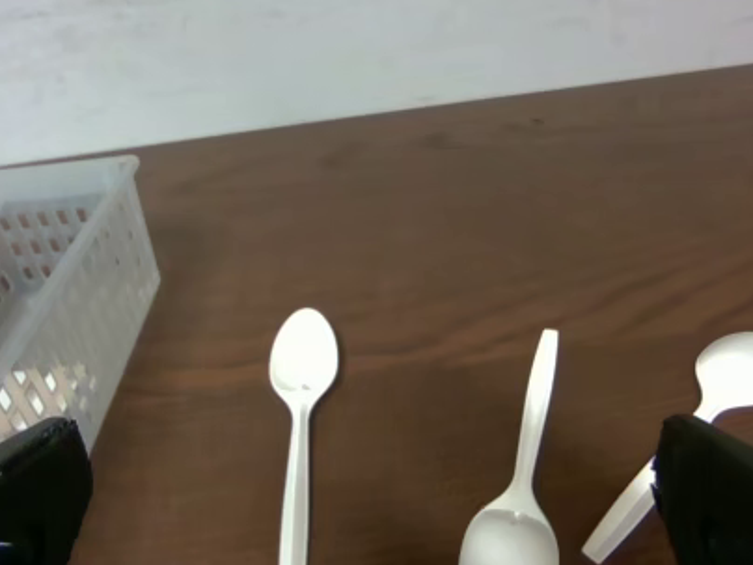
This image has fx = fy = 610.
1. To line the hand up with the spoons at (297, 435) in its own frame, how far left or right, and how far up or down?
left: 0.033 m, then down: 0.143 m
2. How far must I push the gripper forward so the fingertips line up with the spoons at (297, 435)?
0.166 m
